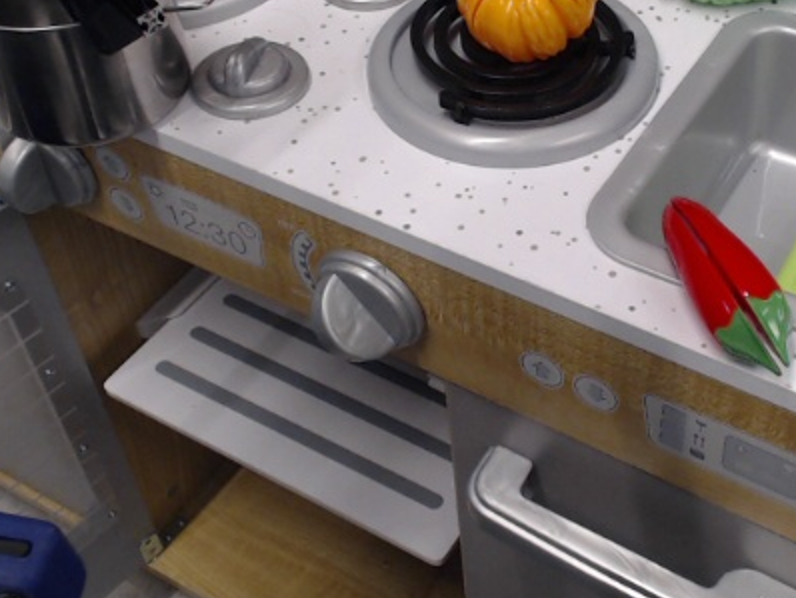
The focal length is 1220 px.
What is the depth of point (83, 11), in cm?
46.5
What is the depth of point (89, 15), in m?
0.466
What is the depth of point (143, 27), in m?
0.451
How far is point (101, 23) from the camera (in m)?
0.474
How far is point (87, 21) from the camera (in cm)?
47.0
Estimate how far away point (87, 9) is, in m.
0.464
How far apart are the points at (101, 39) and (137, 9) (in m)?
0.044
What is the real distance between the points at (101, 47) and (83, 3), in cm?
2.9
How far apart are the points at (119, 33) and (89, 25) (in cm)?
2.1
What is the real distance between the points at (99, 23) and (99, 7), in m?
0.008
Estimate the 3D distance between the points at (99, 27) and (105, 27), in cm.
1.3
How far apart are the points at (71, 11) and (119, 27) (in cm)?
2.4
